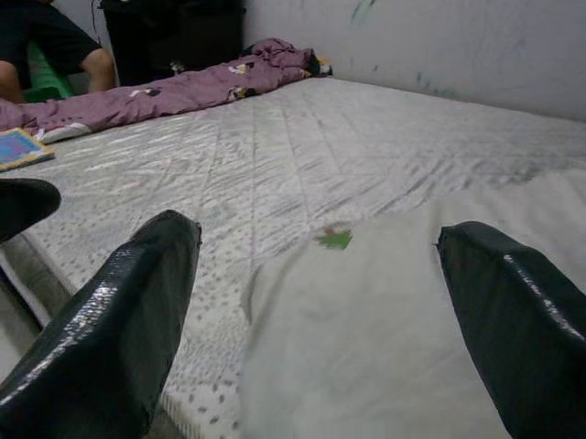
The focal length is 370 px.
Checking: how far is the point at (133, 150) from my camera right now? 92.3 centimetres
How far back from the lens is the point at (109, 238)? 59.3 centimetres
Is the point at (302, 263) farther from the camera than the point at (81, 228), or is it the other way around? The point at (81, 228)
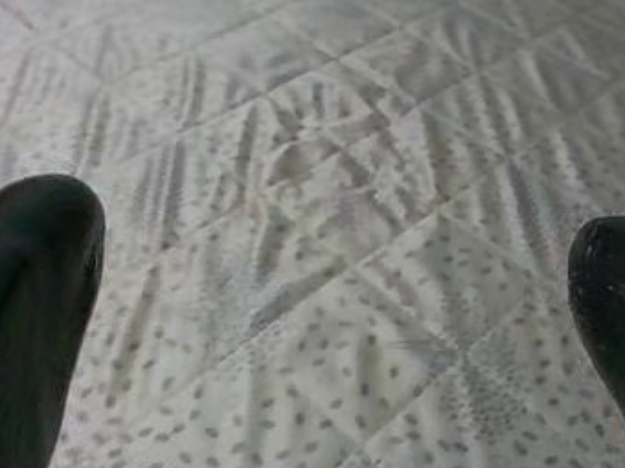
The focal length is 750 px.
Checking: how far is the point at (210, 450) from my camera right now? 42.7 centimetres
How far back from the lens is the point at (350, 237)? 54.7 centimetres
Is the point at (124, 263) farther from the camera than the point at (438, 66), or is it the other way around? The point at (438, 66)
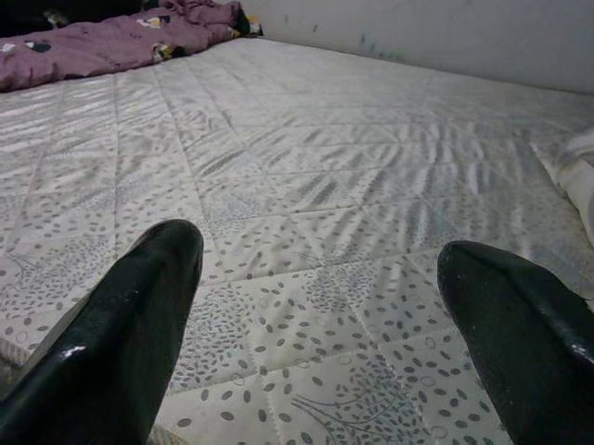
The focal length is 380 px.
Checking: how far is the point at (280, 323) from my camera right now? 31.9 centimetres
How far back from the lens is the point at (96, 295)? 6.5 centimetres
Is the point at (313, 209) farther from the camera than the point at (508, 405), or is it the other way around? The point at (313, 209)
